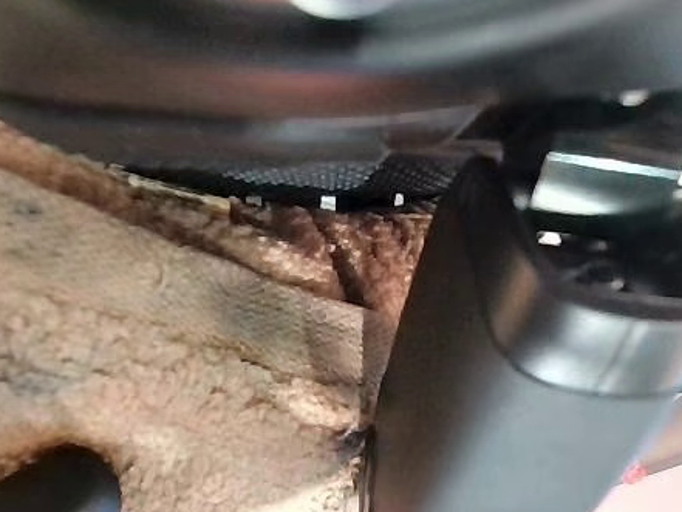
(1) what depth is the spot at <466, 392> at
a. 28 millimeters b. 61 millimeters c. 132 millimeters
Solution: b
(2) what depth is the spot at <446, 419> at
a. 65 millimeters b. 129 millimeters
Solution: a
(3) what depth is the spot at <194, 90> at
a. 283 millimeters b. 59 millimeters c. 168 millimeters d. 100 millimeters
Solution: b
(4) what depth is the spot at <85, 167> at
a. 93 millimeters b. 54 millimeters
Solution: a
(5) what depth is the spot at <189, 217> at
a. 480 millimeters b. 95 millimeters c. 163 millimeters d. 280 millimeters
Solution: b
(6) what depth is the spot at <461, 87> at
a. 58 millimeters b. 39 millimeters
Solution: a
